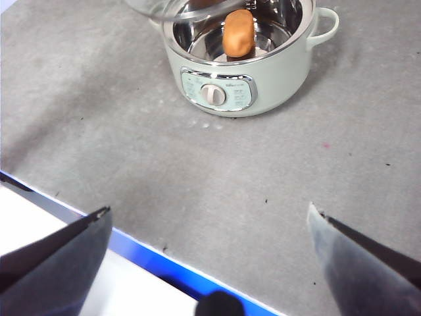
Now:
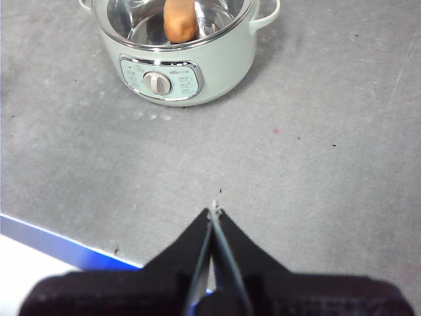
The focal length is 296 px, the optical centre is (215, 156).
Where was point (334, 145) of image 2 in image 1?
[388, 164]
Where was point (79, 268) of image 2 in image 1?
[130, 261]
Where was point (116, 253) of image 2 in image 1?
[164, 251]
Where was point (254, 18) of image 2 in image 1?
[311, 34]
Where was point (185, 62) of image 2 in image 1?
[240, 76]
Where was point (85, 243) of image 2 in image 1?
[137, 239]
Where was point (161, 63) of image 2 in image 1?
[218, 76]
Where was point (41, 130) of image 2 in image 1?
[105, 132]
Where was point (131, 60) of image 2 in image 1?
[191, 72]
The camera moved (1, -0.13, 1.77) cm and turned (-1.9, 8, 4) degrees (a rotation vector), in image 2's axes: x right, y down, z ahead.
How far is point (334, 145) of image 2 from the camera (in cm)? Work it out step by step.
Match in image 1: (388, 164)
Lens distortion: small
With the camera's turn undone = (388, 164) rotated by (1.9, -8, -4) degrees = (336, 144)
Parallax in x = 336 - 334 = 2 px, too small to triangulate
Estimated depth ≈ 45.3 cm
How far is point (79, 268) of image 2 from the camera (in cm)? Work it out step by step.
Match in image 1: (130, 261)
Lens distortion: small
With the camera's turn undone = (130, 261) rotated by (1.9, -8, -4) degrees = (92, 262)
Parallax in x = 92 - 79 = 13 px
Pixels from centre = 92 - 215 = -123 px
Depth = (focal length · move right - pixels from centre · move ahead) / parallax = (296 · 1 - (-123) · 1.77) / 13 = (296 - (-217.71)) / 13 = 513.71 / 13 = 39.5 cm
